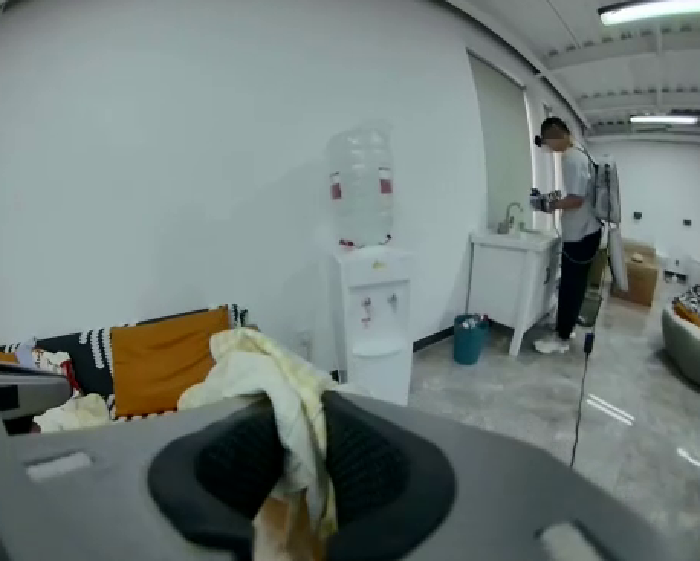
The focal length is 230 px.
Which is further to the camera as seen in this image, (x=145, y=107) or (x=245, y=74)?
(x=245, y=74)

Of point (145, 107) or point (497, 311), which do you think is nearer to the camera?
point (145, 107)

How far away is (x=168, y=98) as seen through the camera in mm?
638

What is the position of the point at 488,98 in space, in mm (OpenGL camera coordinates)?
(1255, 1538, -1588)

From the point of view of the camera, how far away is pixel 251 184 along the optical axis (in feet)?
2.952

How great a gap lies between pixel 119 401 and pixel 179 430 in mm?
1013

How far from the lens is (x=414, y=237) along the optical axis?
1386 mm

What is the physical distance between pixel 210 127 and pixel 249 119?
178mm

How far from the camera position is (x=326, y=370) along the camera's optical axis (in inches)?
51.05

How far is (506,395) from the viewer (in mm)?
1148

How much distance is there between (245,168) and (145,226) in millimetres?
500

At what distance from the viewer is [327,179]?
105.7cm

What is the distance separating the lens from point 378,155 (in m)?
0.802

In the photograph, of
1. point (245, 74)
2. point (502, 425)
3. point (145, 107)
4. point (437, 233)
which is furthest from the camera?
point (437, 233)

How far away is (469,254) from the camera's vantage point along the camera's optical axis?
1674 mm

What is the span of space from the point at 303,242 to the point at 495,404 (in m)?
1.329

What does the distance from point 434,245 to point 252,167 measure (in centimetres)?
116.1

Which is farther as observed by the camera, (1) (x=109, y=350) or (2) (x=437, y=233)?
(2) (x=437, y=233)

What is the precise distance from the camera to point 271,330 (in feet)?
3.579

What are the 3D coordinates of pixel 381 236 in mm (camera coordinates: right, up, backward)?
(128, 177, -928)

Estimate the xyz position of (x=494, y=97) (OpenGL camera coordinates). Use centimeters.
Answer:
(136.0, 160.8, -162.7)

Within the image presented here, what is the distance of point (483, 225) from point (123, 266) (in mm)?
2266

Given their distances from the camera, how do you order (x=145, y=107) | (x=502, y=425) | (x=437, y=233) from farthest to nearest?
1. (x=437, y=233)
2. (x=502, y=425)
3. (x=145, y=107)
